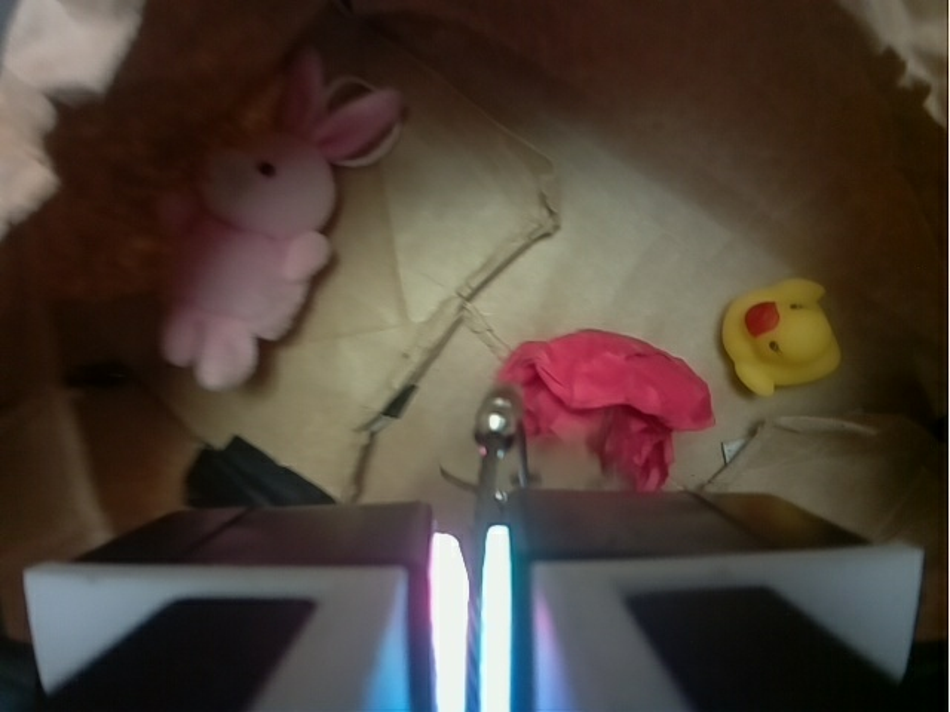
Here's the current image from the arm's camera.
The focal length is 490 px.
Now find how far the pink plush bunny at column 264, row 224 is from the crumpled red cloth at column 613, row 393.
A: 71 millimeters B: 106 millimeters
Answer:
B
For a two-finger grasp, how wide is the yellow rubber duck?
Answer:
27 millimeters
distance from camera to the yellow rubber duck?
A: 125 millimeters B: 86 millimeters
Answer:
A
